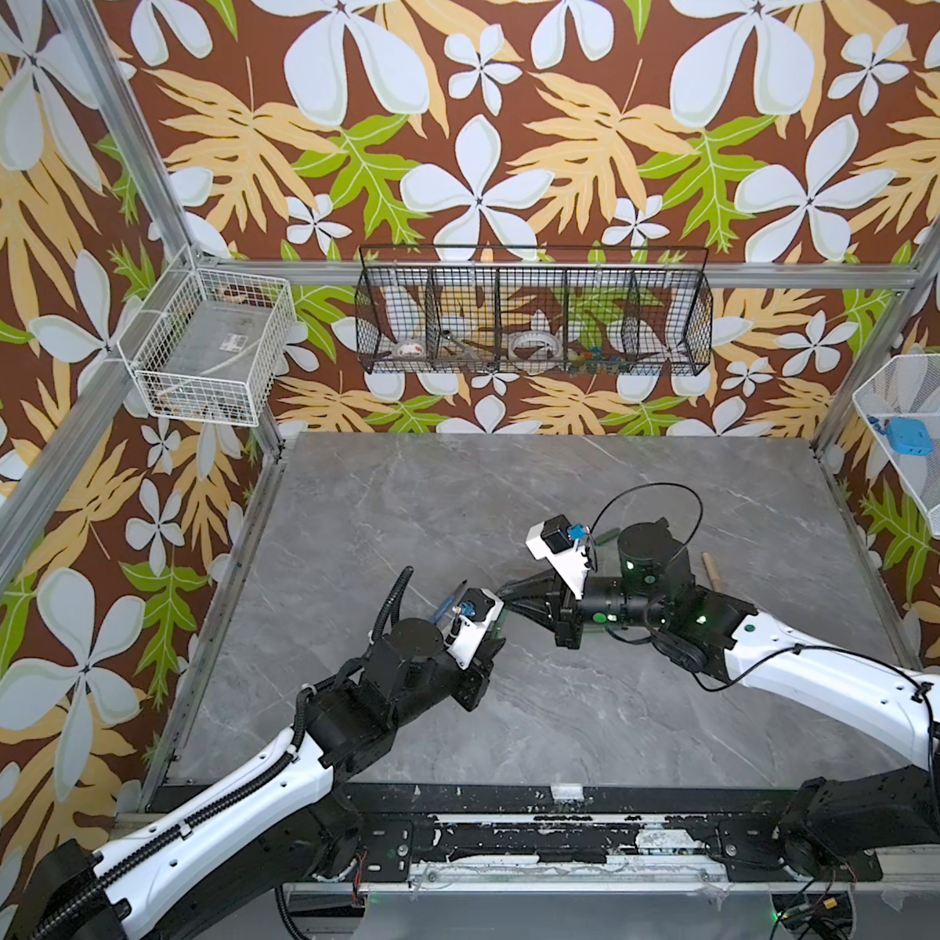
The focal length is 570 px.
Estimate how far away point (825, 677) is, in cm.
49.8
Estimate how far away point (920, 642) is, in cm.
97.6
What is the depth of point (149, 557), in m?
0.854
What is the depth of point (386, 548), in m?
1.067
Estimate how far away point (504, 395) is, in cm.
118.4
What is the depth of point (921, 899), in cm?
72.2
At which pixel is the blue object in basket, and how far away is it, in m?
(909, 435), 0.874 m
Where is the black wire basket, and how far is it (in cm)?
(459, 309), 101.5 cm
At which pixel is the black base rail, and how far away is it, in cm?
(504, 833), 77.0 cm
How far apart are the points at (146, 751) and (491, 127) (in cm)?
103.2
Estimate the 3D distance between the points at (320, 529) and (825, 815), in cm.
90.0
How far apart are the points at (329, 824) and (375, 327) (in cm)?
76.5
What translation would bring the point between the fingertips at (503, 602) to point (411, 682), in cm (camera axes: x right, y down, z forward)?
-9.2, 6.2, -11.9
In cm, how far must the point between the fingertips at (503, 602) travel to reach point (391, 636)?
16.9
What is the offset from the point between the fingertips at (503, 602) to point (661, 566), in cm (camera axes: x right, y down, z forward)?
16.2, -6.1, -13.9
